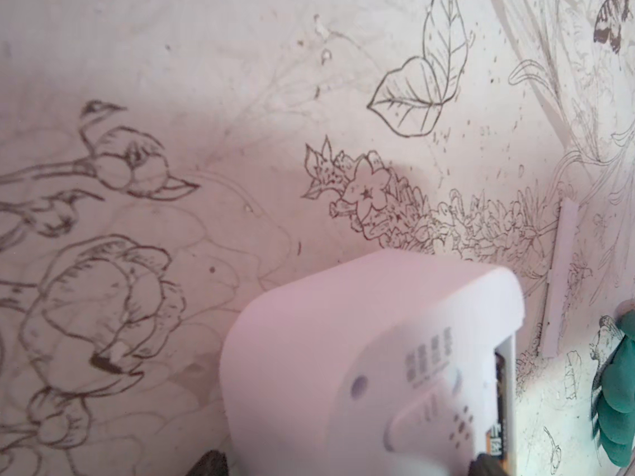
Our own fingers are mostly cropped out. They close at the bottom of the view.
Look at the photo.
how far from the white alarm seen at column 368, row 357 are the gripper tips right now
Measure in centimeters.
4.5 cm.

